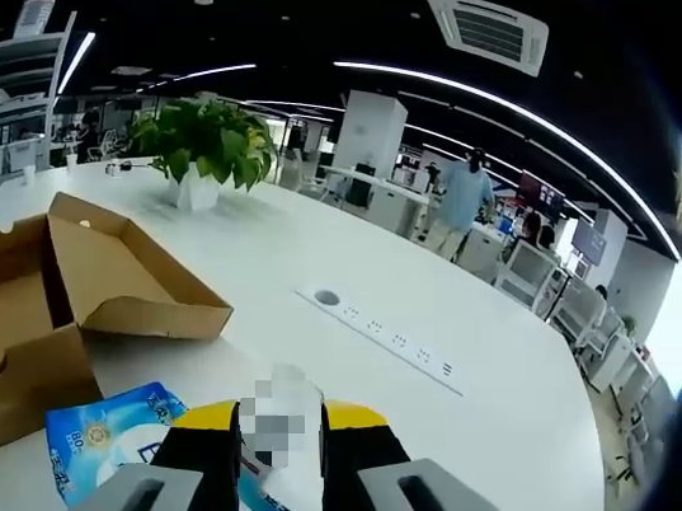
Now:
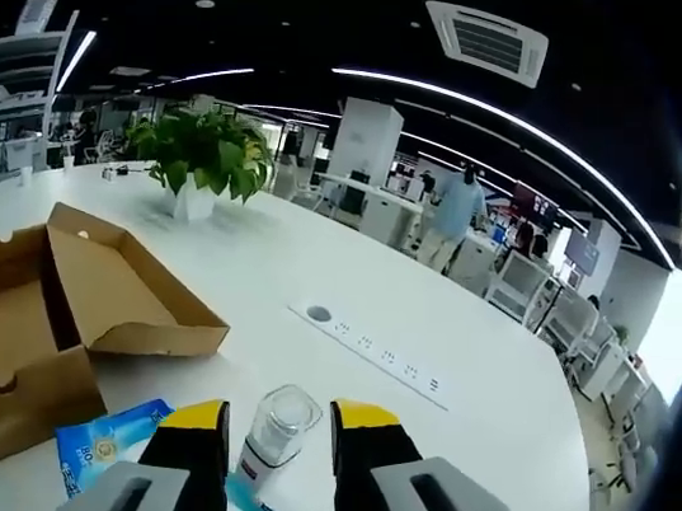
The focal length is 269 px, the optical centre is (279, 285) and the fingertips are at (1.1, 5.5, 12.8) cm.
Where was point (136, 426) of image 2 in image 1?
[131, 410]
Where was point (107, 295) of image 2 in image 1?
[106, 280]
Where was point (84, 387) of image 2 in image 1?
[77, 370]
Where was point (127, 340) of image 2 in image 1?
[122, 317]
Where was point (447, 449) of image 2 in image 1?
[458, 437]
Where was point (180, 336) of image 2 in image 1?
[179, 314]
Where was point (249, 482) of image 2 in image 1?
[253, 474]
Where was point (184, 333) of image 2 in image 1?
[183, 311]
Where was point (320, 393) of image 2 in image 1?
[326, 379]
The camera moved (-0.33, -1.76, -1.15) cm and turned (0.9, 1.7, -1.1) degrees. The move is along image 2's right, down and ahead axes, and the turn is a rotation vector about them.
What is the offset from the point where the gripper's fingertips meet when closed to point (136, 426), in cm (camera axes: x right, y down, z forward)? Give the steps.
Match in image 1: (131, 410)
Lens distortion: too large to triangulate
Depth by eye ≈ 15.9 cm
Right of the camera ≈ -10.7 cm
Down from the camera ≈ 10.6 cm
Offset = (right, down, depth) - fingertips = (-10.7, 10.6, 15.9) - (1.1, 5.5, 12.8) = (-11.8, 5.1, 3.1) cm
Between the fingers? no
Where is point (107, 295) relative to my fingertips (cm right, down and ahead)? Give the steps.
Match in image 1: (106, 280)
Lens distortion: too large to triangulate
Depth by eye ≈ 24.7 cm
Right of the camera ≈ -18.6 cm
Down from the camera ≈ 1.1 cm
Offset = (right, down, depth) - fingertips = (-18.6, 1.1, 24.7) - (1.1, 5.5, 12.8) = (-19.7, -4.4, 11.9) cm
Between the fingers? no
